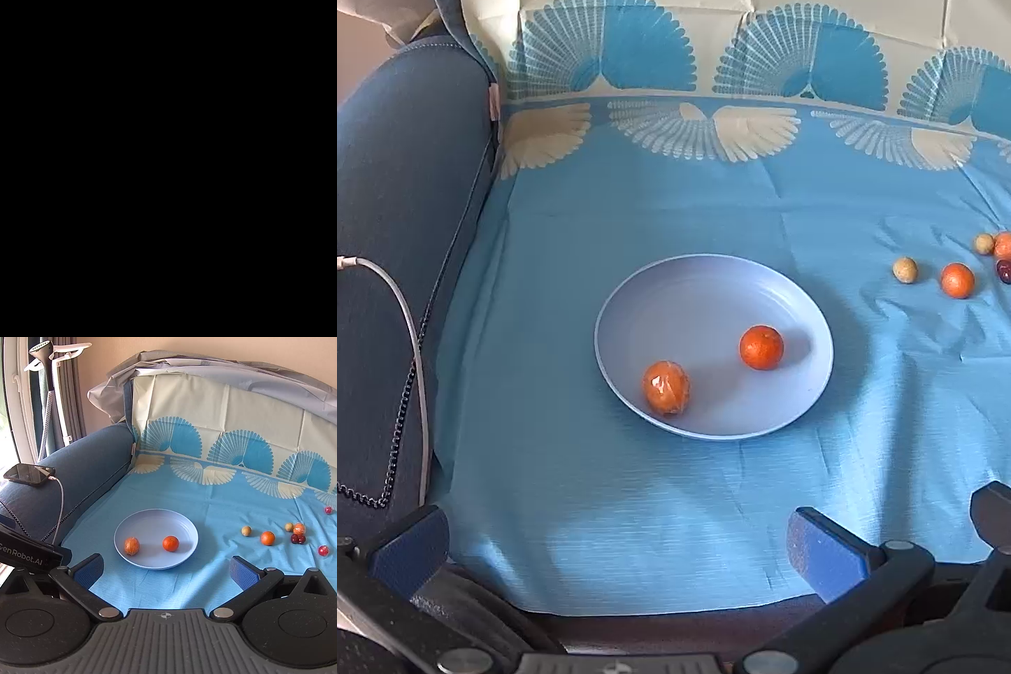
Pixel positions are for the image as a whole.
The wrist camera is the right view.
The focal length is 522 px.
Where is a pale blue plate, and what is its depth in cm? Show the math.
Position in the image: (783, 285)
Edge pixels: (594, 347), (832, 347)
Size in pixels = 832 - 594 = 238 px
Physical size ≈ 19.8 cm
Depth = focal length * physical size / size in pixels = 522 * 19.8 / 238 = 43.4 cm
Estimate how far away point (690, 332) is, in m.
0.442
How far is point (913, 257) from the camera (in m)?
0.492
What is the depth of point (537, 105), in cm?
64.7
